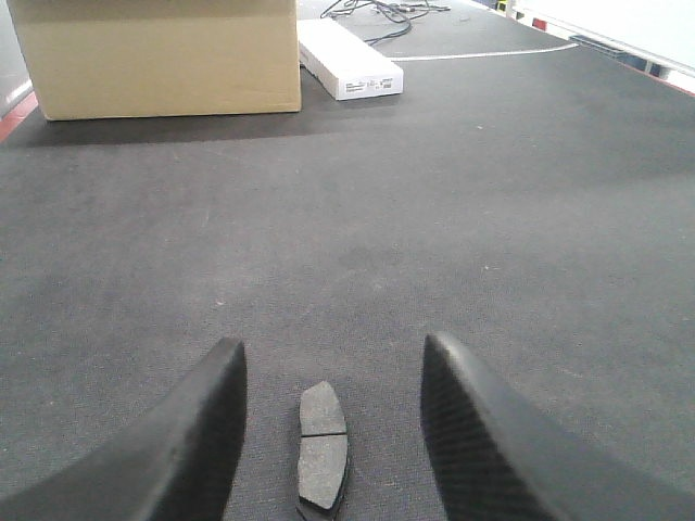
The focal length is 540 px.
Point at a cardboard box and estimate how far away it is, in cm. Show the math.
Pixel: (124, 59)
Edges: (25, 59), (298, 59)
Size in the image = 298 - 25 = 273 px
Actual size ≈ 45.5 cm
Depth = focal length · actual size / size in the image = 540 · 45.5 / 273 = 90.0 cm
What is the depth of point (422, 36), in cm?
155.8
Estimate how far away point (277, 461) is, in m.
0.380
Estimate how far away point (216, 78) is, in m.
0.957
